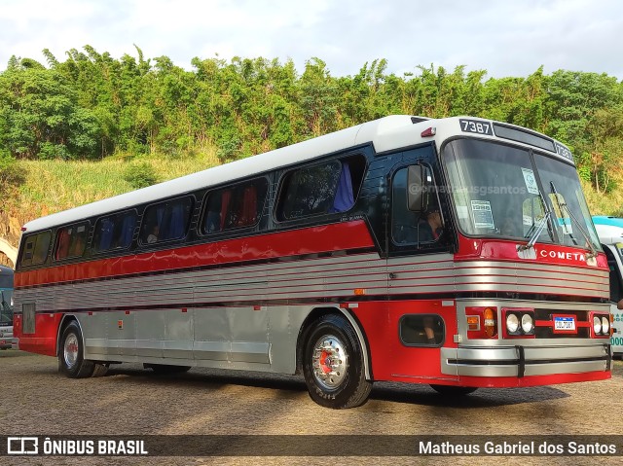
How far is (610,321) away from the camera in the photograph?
8.59m

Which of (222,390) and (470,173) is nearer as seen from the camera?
(470,173)

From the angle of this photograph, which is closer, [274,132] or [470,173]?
[470,173]

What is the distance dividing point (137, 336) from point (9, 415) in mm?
4181

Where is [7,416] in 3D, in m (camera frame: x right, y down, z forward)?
(-3.60, 2.18, 8.79)

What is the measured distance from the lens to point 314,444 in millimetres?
6695

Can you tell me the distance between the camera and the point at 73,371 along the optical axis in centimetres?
1462

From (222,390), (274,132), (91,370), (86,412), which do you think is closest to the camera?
(86,412)

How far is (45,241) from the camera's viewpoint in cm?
1634

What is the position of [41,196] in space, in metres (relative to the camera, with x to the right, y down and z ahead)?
(-16.99, -2.33, 46.75)

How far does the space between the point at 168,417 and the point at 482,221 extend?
13.6 ft

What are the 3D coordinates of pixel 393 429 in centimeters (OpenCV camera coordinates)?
(81, 195, 736)

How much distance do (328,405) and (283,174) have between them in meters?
3.14

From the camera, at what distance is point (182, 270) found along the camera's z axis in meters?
11.9

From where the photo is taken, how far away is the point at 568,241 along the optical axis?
8.27 m

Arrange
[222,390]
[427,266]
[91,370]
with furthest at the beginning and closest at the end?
[91,370]
[222,390]
[427,266]

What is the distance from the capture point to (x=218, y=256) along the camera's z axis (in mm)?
11023

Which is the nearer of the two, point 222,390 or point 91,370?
point 222,390

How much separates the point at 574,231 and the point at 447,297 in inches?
79.1

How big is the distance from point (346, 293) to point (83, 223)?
8061 mm

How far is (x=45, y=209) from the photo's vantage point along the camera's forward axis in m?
44.2

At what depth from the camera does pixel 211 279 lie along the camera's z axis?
36.6 feet

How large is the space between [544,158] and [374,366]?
3.12 meters
